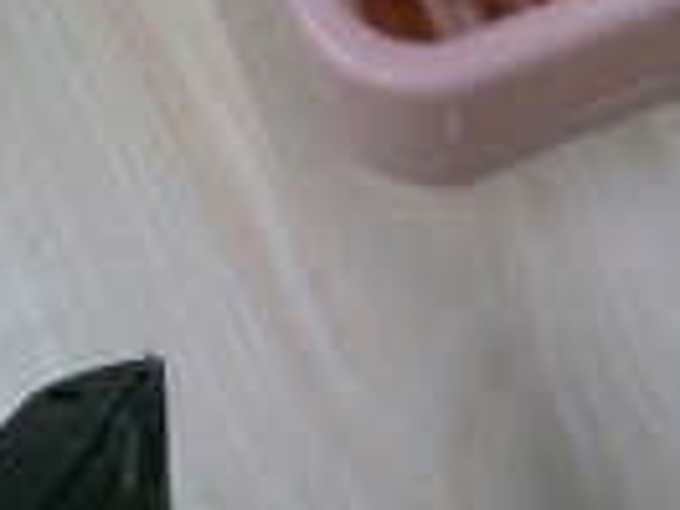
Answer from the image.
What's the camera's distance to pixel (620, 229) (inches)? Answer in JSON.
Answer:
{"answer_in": 6.9}
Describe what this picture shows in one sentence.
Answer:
A blurry close-up of a pale wood-grain surface with part of a glossy pink, round-cornered container holding something orange-brown at the top right, and a black gripper finger at the bottom left.
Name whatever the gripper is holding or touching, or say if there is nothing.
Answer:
Nothing that can be seen.
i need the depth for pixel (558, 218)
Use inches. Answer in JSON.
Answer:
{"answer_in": 7.0}
